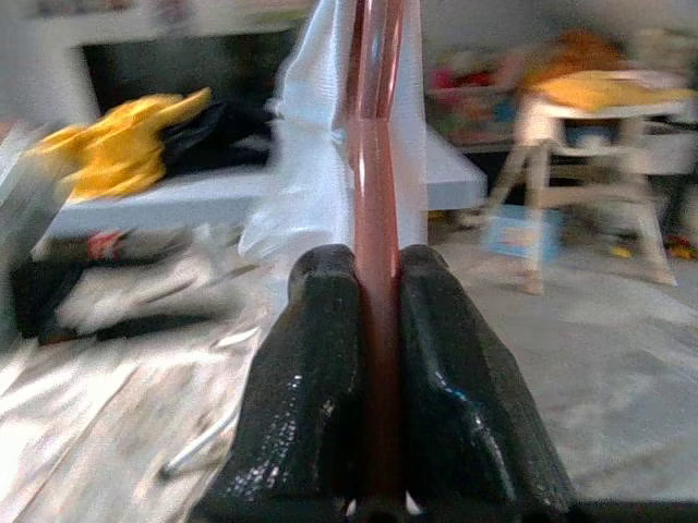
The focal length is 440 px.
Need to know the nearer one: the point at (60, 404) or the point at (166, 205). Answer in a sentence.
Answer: Of the two, the point at (60, 404) and the point at (166, 205), the one nearest the camera is the point at (166, 205).
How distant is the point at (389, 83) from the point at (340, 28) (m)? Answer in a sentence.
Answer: The straight-line distance between the point at (340, 28) and the point at (389, 83) is 0.020 metres.
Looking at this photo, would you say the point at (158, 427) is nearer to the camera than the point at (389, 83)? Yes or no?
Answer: no
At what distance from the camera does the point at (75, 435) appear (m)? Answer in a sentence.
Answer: The camera is separated from the point at (75, 435) by 1.162 metres.
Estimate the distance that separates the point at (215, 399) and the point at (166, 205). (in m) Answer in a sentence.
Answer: The Euclidean distance from the point at (215, 399) to the point at (166, 205) measures 0.766 metres.
